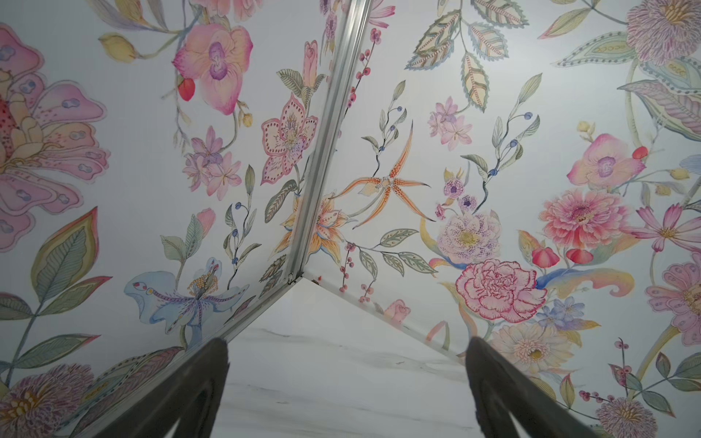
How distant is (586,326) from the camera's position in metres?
0.469

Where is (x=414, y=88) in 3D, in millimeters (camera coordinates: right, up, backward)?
(136, 236, -498)

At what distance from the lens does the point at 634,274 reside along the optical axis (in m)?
0.431

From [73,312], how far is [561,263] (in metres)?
0.716

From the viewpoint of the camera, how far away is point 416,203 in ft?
1.774

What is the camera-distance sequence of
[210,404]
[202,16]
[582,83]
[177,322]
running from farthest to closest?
1. [582,83]
2. [177,322]
3. [202,16]
4. [210,404]

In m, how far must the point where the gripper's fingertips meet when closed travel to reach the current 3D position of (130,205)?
0.286

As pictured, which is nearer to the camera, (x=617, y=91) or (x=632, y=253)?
(x=617, y=91)

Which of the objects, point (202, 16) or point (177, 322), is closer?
point (202, 16)

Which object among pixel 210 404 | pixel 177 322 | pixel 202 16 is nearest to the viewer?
pixel 210 404

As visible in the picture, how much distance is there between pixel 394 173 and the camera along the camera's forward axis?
54.4 centimetres

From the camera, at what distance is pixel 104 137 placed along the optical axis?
0.219 metres

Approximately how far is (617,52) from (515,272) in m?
0.376

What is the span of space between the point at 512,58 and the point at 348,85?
30.5 cm

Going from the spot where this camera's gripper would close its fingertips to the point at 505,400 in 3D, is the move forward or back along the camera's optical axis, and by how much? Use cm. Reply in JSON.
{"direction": "back", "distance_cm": 2.1}

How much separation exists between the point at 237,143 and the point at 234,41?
11.8 cm

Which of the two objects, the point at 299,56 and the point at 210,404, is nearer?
the point at 210,404

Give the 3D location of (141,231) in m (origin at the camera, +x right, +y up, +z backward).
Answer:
(-0.232, -0.020, -0.278)

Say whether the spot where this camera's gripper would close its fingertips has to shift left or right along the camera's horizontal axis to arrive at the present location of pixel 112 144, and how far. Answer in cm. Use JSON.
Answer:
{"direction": "left", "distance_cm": 21.4}

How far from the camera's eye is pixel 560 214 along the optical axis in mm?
454

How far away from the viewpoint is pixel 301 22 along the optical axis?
381 millimetres

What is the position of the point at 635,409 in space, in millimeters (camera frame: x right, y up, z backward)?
(541, -345, -462)

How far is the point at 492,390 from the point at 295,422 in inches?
13.38

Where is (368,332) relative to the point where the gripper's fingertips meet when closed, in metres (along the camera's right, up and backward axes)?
(0.046, -0.181, -0.416)

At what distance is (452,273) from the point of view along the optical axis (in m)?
0.538

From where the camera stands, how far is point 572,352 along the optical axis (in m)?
0.483

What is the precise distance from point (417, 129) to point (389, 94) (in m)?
0.091
